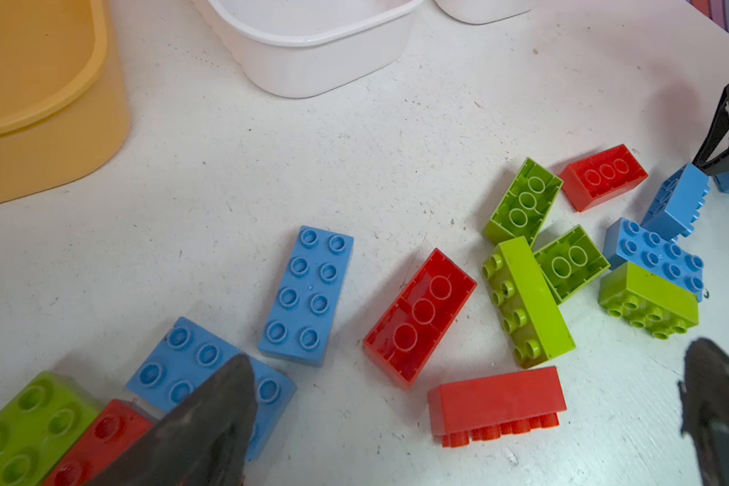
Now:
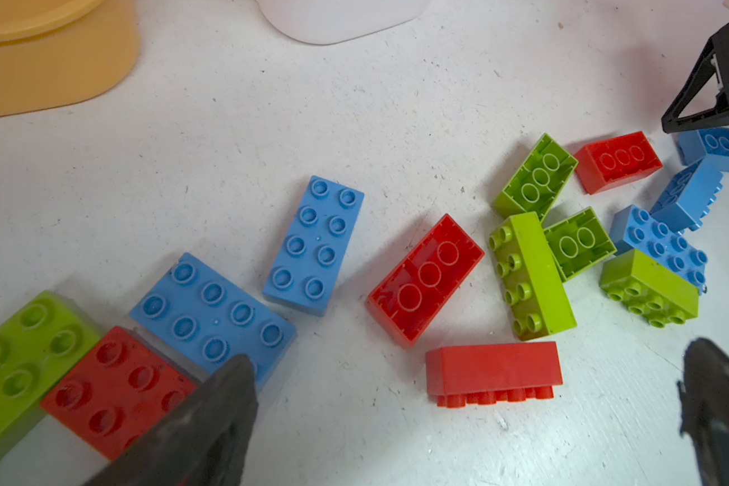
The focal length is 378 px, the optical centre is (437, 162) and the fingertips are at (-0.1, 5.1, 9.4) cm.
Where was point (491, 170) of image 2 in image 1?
[479, 199]
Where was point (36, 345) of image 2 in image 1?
[34, 428]
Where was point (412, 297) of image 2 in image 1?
[407, 337]
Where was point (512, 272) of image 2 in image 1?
[507, 300]
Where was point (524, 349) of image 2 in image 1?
[525, 377]
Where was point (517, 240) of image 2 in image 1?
[508, 267]
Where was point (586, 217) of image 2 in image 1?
[576, 235]
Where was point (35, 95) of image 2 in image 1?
[31, 179]
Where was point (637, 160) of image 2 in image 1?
[622, 173]
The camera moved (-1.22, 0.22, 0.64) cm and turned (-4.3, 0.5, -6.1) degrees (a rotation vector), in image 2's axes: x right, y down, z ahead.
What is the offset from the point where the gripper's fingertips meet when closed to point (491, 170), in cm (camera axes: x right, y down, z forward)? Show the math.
In image 1: (479, 199)
Lens distortion: small
With the camera's turn undone = (479, 199) rotated by (4.3, -0.5, 6.1) degrees = (473, 175)
Parallax in x = 473 - 491 = -18 px
Pixels from centre = 473 - 437 = 36 px
Depth = (focal length * move right - pixels from centre * move ahead) / parallax = (378 * (-1.22) - 36 * 0.64) / (-18) = (-461.16 - 23.04) / (-18) = -484.2 / (-18) = 26.9 cm
Right of the camera = (x - centre x) * depth / focal length = (491 - 437) * 26.9 / 378 = 3.8 cm
Down from the camera = (y - centre y) * depth / focal length = (170 - 162) * 26.9 / 378 = 0.6 cm
Offset = (right, down, depth) - fingertips = (3.8, 0.6, 26.9) - (-0.1, 5.1, 9.4) = (3.9, -4.5, 17.5) cm
Between the fingers? no
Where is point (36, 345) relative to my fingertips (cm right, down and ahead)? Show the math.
In image 1: (34, 428)
Lens distortion: small, but non-square pixels can throw off triangulation
Depth by eye ~ 15.0 cm
Right of the camera ~ -16.0 cm
Down from the camera ~ 6.8 cm
Offset = (right, down, depth) - fingertips = (-16.0, 6.8, 15.0) - (-0.1, 5.1, 9.4) = (-15.9, 1.7, 5.6) cm
Between the fingers? no
